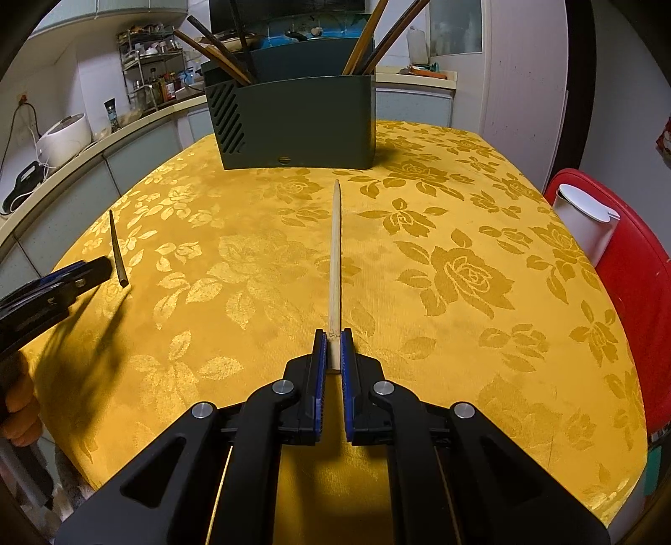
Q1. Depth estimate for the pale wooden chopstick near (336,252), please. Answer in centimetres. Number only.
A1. 17.3

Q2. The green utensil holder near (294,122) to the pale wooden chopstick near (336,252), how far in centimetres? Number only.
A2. 18.5

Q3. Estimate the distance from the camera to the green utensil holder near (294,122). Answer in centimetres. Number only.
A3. 25.6

